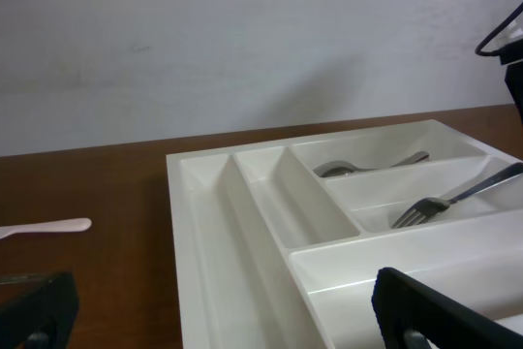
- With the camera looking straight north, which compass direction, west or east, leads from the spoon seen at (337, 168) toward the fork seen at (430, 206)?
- East
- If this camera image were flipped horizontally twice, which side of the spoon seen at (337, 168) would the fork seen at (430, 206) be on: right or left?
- Right
